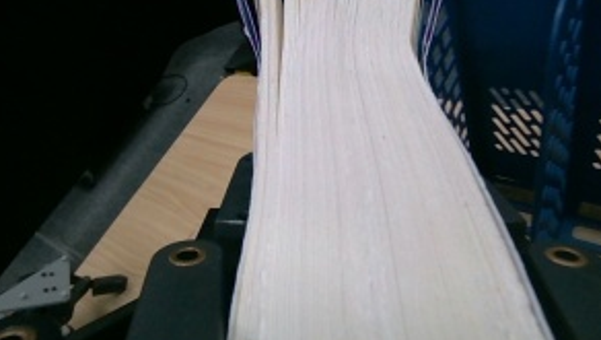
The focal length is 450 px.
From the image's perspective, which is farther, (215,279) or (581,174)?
(581,174)

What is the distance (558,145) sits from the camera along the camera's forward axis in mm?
285

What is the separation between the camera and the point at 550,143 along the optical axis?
10.01 inches

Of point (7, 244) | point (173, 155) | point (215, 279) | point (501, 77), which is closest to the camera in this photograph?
point (215, 279)

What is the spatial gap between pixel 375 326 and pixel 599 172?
394 millimetres

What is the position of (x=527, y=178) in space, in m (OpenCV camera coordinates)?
(0.218, 0.008, 0.423)

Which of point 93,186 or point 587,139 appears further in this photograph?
point 93,186

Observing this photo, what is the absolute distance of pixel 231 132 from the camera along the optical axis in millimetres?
679

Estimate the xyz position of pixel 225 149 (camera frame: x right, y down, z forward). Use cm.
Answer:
(-11.0, -3.1, 66.2)

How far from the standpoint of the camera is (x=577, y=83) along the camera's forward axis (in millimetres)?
304

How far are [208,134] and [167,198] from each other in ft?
0.386

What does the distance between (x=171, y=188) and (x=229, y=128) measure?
0.123 meters

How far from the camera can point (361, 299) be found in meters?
0.068

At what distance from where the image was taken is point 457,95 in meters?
0.357

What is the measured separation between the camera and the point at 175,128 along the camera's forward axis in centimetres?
178.3

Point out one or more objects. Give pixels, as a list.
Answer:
- white pages (369, 215)

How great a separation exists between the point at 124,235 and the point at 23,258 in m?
1.310

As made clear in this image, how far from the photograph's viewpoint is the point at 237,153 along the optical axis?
0.647 metres
